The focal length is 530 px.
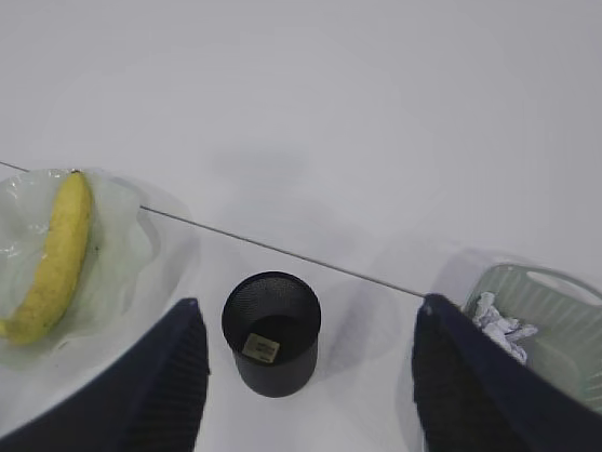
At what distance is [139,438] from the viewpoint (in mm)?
79

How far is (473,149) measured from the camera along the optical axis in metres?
0.665

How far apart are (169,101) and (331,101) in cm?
22.1

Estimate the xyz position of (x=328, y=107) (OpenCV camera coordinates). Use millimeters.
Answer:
(36, -160, 707)

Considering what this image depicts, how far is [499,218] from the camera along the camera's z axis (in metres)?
0.614

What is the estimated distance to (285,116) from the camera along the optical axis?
2.300 ft

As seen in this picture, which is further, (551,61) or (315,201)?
(551,61)

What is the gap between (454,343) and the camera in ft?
0.306

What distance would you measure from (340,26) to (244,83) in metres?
0.182

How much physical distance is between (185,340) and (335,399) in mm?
443

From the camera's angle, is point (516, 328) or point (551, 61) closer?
point (516, 328)

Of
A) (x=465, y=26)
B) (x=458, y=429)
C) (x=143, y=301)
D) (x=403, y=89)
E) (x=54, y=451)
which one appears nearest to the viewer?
(x=54, y=451)

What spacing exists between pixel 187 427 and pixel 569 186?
2.087 feet

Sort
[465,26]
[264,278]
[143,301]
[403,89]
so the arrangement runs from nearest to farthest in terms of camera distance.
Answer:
[264,278] < [143,301] < [403,89] < [465,26]

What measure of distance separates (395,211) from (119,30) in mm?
503

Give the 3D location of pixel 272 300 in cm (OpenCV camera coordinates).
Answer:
(-2.7, 7.1, 51.6)

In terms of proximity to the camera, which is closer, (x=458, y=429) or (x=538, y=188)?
(x=458, y=429)

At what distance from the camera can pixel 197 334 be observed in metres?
0.110

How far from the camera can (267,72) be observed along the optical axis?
2.436 ft

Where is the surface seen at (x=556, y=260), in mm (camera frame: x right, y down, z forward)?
(281, 37, 586)

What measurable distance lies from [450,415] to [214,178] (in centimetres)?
58.0

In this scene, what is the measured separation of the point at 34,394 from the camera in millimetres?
523

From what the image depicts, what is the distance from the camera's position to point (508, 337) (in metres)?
0.495
